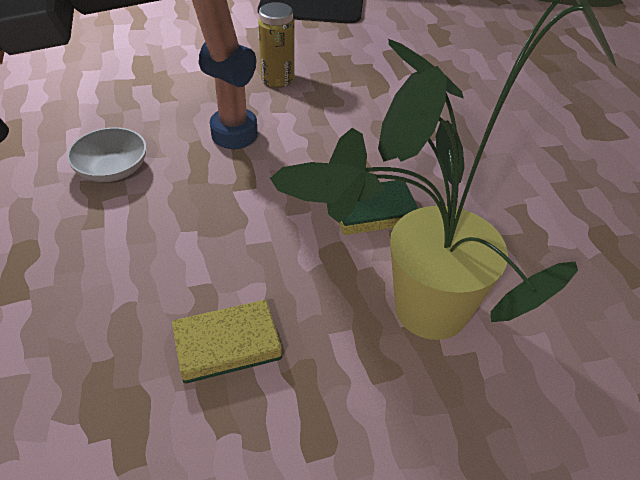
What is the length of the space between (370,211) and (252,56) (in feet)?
0.941

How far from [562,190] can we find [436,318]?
373 mm

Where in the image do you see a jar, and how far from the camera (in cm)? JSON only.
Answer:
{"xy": [276, 44], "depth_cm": 101.4}

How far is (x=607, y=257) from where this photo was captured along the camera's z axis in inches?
32.36

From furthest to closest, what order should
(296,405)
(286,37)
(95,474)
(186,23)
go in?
(186,23), (286,37), (296,405), (95,474)

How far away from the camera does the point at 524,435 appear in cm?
64.3

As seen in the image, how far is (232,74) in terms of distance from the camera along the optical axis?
853 mm

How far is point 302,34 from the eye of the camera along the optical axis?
121.6 centimetres

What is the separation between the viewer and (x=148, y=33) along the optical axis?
1.202 meters

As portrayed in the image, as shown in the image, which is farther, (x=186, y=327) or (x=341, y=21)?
(x=341, y=21)

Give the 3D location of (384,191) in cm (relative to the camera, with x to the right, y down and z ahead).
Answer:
(9.3, -7.0, 86.4)

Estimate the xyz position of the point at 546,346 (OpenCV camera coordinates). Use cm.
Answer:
(27.2, 12.8, 72.1)

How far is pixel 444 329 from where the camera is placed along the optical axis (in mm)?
699

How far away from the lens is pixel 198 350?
0.675m

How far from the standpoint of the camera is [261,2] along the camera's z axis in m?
1.285

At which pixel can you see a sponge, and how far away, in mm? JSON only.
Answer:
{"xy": [226, 341], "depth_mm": 684}

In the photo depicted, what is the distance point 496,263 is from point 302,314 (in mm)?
241

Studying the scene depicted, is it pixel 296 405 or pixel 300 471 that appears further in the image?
pixel 296 405

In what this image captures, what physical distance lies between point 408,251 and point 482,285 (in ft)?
0.284
